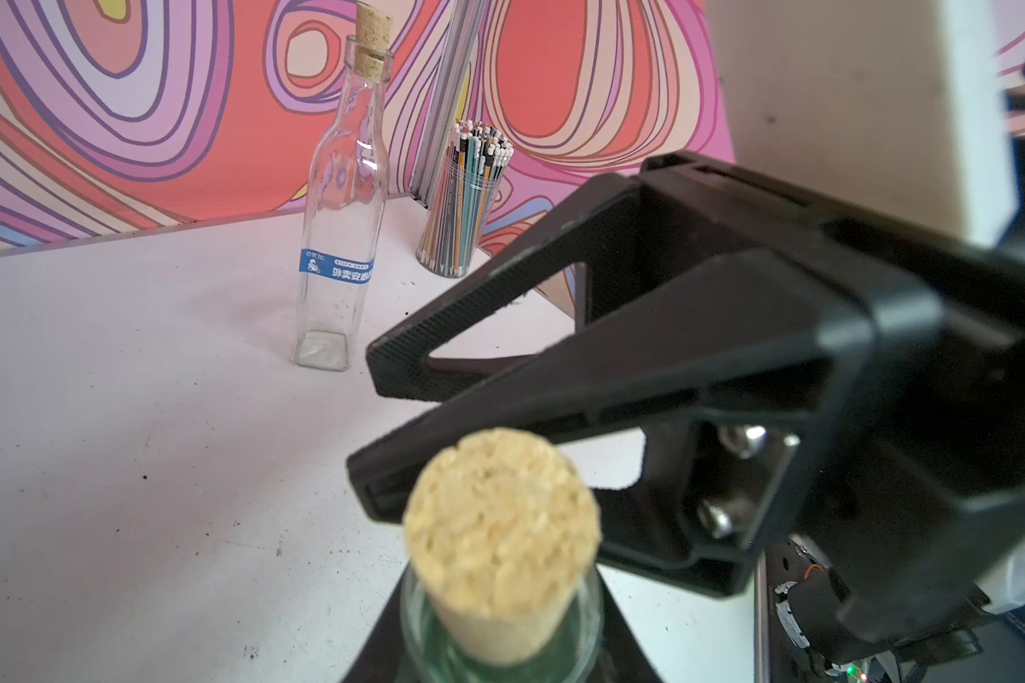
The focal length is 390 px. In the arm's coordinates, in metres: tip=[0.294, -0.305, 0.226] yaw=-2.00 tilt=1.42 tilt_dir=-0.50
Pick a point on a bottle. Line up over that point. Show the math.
Bottle: at (346, 187)
Where the gripper would land: (495, 563)
Error right in the image: about -0.103 m
Error up in the image: about 0.242 m
Image right, in the arm's axes = (cos(yaw), sin(yaw)) = (cos(-2.00), sin(-2.00)) = (-0.416, -0.909)
Image up, in the arm's axes = (-sin(yaw), cos(yaw)) = (0.909, -0.416)
Move = error right * image right + error up * image up = -0.103 * (-0.416, -0.909) + 0.242 * (0.909, -0.416) = (0.263, -0.007) m
New position = tip + move = (0.294, -0.305) + (0.263, -0.007) = (0.557, -0.312) m
Length of the move = sqrt(0.263^2 + (-0.007)^2) = 0.263 m
Lined up before moving (within 0.02 m)? 0.263 >= 0.02, so no
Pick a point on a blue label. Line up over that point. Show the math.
Blue label: at (354, 272)
Where the gripper would land: (495, 563)
Error right in the image: about -0.086 m
Error up in the image: about 0.241 m
Image right, in the arm's axes = (cos(yaw), sin(yaw)) = (cos(-2.00), sin(-2.00)) = (-0.416, -0.909)
Image up, in the arm's axes = (-sin(yaw), cos(yaw)) = (0.909, -0.416)
Move = error right * image right + error up * image up = -0.086 * (-0.416, -0.909) + 0.241 * (0.909, -0.416) = (0.255, -0.022) m
New position = tip + move = (0.294, -0.305) + (0.255, -0.022) = (0.549, -0.327) m
Length of the move = sqrt(0.255^2 + (-0.022)^2) = 0.256 m
Lined up before moving (within 0.02 m)? 0.256 >= 0.02, so no
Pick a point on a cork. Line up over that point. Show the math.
Cork: at (373, 22)
Where the gripper would land: (495, 563)
Error right in the image: about -0.107 m
Error up in the image: about 0.257 m
Image right, in the arm's axes = (cos(yaw), sin(yaw)) = (cos(-2.00), sin(-2.00)) = (-0.416, -0.909)
Image up, in the arm's axes = (-sin(yaw), cos(yaw)) = (0.909, -0.416)
Move = error right * image right + error up * image up = -0.107 * (-0.416, -0.909) + 0.257 * (0.909, -0.416) = (0.278, -0.010) m
New position = tip + move = (0.294, -0.305) + (0.278, -0.010) = (0.572, -0.315) m
Length of the move = sqrt(0.278^2 + (-0.010)^2) = 0.278 m
Lined up before moving (within 0.02 m)? 0.278 >= 0.02, so no
